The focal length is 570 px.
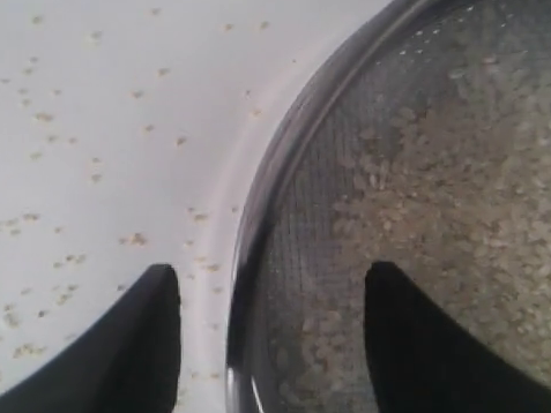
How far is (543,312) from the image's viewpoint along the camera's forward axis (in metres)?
0.176

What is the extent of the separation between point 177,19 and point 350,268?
0.277ft

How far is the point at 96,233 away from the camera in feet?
0.513

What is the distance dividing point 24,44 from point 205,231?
2.71 inches

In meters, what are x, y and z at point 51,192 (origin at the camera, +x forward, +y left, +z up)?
(0.152, 0.060, 0.004)

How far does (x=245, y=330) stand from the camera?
0.166 m

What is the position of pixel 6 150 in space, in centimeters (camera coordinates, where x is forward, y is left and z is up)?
(14.9, 7.1, 1.5)

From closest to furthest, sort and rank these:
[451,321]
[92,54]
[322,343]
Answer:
1. [451,321]
2. [92,54]
3. [322,343]

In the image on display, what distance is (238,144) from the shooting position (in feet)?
0.515

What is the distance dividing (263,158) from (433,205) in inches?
2.00

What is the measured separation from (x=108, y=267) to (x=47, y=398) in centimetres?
8.8

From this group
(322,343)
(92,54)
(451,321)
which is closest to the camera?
(451,321)

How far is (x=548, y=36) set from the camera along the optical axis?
16.2 cm

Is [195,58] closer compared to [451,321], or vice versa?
[451,321]

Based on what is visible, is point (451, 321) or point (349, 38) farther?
point (349, 38)

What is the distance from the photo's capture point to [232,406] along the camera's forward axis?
0.170 meters

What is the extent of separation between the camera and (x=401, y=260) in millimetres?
166

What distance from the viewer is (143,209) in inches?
6.18

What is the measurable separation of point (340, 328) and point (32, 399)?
0.353ft

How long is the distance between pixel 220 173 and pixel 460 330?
84 mm

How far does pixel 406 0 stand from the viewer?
0.504ft

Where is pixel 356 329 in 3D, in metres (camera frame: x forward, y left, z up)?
(0.169, -0.023, -0.035)
